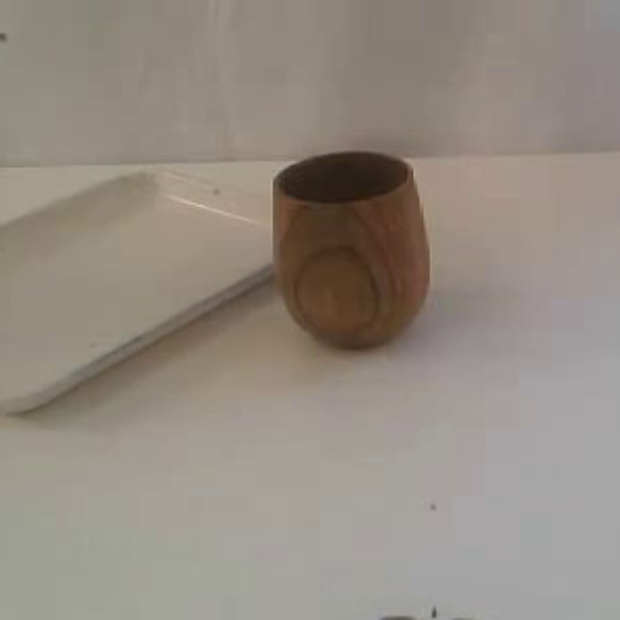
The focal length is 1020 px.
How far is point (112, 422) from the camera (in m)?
0.44
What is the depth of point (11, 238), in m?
0.59
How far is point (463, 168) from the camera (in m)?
0.67
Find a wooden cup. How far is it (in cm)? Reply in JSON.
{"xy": [348, 218], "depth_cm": 43.2}
